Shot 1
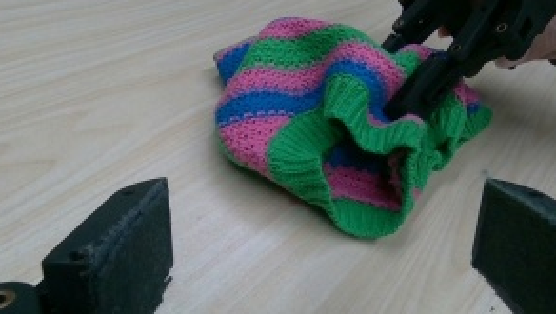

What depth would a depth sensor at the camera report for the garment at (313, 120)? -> approximately 19.5 cm
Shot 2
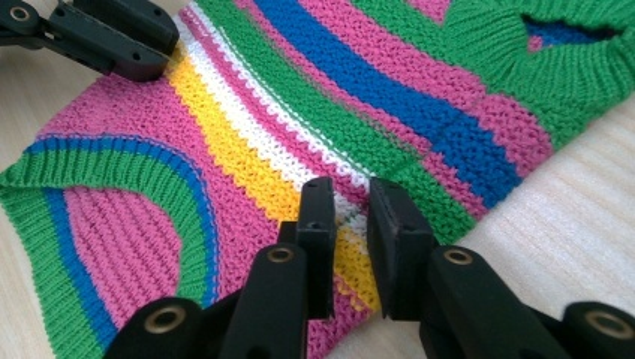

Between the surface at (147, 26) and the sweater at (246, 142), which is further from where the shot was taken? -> the surface at (147, 26)
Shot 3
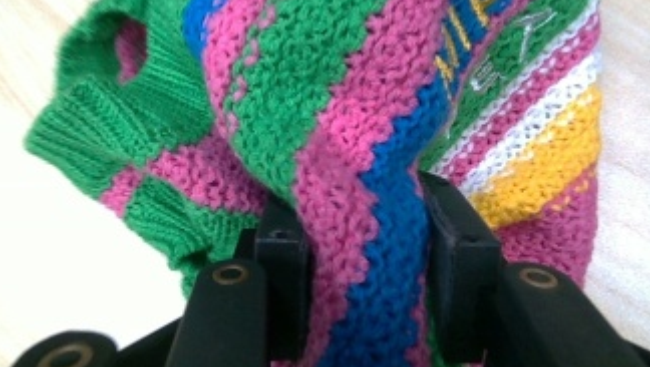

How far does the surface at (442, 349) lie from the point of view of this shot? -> approximately 7.2 cm
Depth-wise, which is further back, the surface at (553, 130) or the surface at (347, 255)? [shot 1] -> the surface at (553, 130)
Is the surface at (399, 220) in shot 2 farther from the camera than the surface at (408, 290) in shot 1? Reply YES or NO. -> NO
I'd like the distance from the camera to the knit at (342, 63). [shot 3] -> approximately 7.7 cm
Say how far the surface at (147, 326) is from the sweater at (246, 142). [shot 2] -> approximately 6.8 cm
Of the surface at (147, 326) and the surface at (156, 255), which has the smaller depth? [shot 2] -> the surface at (147, 326)
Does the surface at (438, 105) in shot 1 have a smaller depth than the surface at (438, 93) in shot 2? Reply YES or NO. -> NO
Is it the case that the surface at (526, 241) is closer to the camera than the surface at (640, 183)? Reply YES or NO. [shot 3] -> YES
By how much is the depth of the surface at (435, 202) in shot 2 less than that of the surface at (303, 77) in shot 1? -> 12.7 cm
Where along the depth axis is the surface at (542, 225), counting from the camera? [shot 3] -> approximately 9.2 cm
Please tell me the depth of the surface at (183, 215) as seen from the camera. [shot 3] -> approximately 9.8 cm
